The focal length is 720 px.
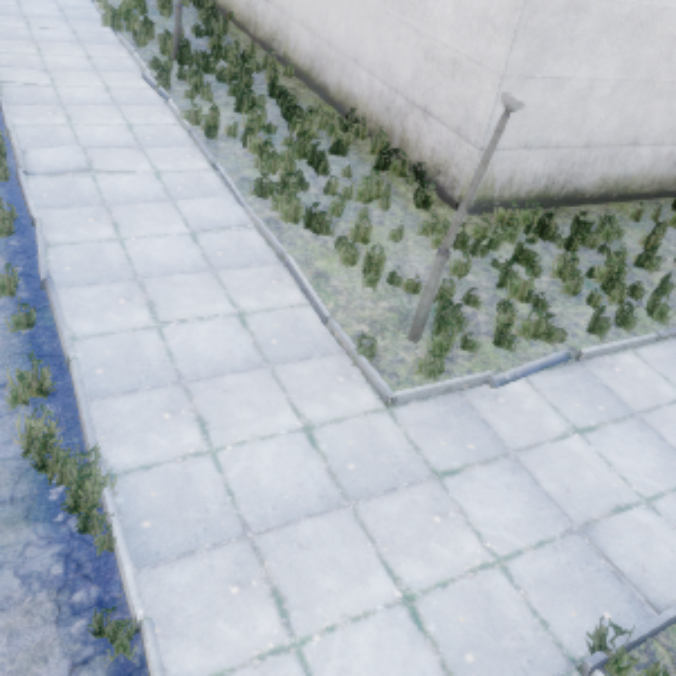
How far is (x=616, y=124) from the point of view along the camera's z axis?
42.1 ft

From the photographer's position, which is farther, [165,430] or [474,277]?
[474,277]

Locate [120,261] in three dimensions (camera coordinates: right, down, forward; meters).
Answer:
(-2.85, -1.07, 9.51)

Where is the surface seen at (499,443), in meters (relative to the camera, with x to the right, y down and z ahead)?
(1.77, 1.07, 8.11)

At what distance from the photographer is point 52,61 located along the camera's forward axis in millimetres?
14948

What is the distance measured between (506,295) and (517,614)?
4.98 metres

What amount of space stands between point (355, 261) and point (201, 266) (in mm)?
2210

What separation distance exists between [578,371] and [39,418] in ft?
20.8

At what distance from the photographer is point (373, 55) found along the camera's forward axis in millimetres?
13982

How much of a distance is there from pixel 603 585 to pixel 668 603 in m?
0.55

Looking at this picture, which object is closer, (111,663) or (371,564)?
(111,663)

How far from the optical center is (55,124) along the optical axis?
40.9 feet

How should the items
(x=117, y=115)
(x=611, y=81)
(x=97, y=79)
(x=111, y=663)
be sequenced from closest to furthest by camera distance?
(x=111, y=663), (x=611, y=81), (x=117, y=115), (x=97, y=79)

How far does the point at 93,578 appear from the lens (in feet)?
20.1

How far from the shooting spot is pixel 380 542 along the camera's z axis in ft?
22.5

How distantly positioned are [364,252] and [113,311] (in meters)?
3.87

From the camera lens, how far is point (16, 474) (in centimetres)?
671

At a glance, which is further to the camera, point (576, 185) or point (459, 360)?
point (576, 185)

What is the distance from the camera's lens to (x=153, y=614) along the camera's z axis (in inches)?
236

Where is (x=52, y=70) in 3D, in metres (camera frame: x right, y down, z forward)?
(-6.02, -5.67, 14.52)

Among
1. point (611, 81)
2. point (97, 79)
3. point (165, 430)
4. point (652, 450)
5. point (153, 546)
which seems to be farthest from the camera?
point (97, 79)

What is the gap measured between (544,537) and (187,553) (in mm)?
3292

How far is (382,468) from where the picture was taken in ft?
24.7
